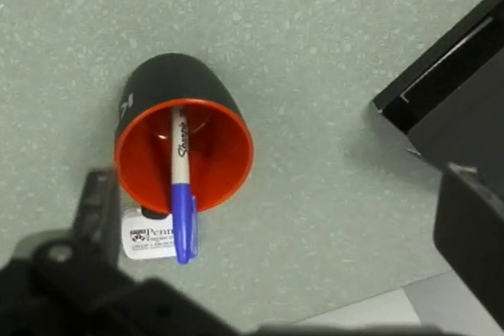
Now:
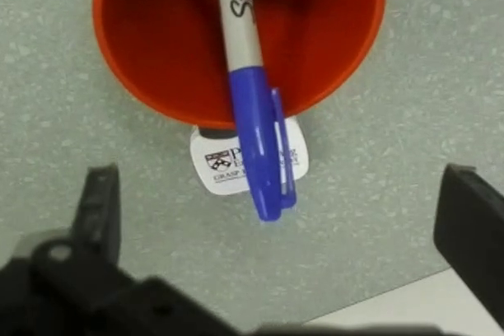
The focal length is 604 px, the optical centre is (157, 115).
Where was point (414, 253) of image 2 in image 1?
[244, 318]
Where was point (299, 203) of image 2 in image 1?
[178, 273]
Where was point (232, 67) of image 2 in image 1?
[174, 181]
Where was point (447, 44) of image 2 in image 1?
[278, 185]
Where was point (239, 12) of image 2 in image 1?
[182, 154]
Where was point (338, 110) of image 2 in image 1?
[213, 215]
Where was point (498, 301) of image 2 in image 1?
on the gripper
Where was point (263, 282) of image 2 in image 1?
hidden
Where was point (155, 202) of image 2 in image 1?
hidden
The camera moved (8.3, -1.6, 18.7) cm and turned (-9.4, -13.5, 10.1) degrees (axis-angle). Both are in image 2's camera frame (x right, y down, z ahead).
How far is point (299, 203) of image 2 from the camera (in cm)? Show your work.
Same point in image 1: (178, 273)
Lens distortion: small
With the camera's turn undone = (178, 273) rotated by (9.4, 13.5, -10.1) degrees = (341, 156)
Disparity in y = 156 - 203 = -47 px
Pixels from centre = 156 - 115 = 41 px
Depth = (focal length * move down - pixels from centre * move ahead) / disparity = (604 * (-1.6) - 41 * 18.7) / (-47) = (-966.4 - 766.7) / (-47) = -1733.1 / (-47) = 36.9 cm
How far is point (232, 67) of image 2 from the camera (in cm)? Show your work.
Same point in image 1: (174, 181)
Lens distortion: small
With the camera's turn undone = (174, 181) rotated by (9.4, 13.5, -10.1) degrees = (322, 65)
Disparity in x = 322 - 232 = 90 px
Pixels from centre = 322 - 157 = 165 px
Depth = (focal length * move right - pixels from centre * move ahead) / disparity = (604 * 8.3 - 165 * 18.7) / 90 = (5013.2 - 3085.5) / 90 = 1927.7 / 90 = 21.4 cm
